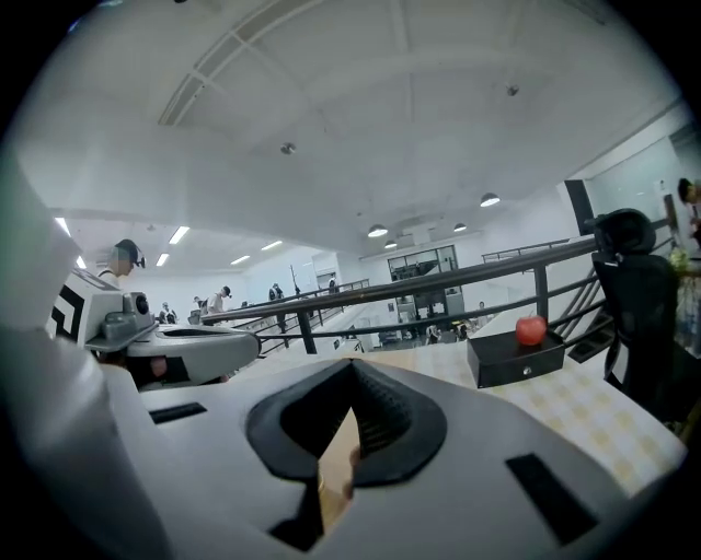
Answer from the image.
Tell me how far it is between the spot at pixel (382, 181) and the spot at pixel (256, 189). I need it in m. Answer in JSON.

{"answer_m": 2.85}

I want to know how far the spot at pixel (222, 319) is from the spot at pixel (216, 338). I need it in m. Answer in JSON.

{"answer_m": 1.76}

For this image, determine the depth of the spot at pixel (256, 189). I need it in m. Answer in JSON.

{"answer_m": 2.40}

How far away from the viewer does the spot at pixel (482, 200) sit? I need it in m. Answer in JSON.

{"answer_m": 3.29}

